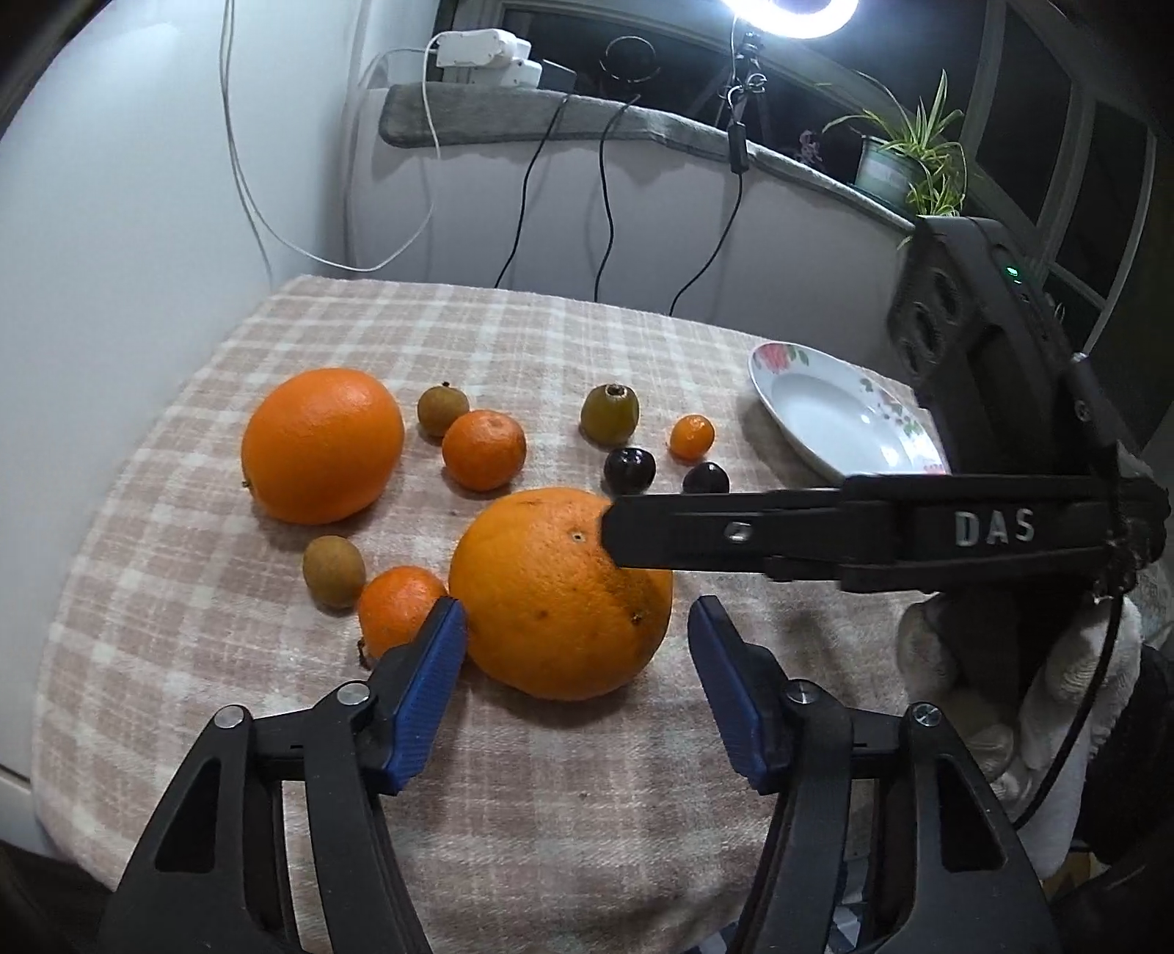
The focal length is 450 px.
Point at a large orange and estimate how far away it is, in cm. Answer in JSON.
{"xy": [560, 624], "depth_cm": 11.7}
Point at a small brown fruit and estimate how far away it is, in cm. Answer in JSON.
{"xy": [332, 564], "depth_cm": 14.3}
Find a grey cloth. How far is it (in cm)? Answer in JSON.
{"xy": [470, 114], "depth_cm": 35.9}
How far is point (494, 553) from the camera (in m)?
0.126
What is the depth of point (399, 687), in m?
0.080
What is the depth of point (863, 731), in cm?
6.5
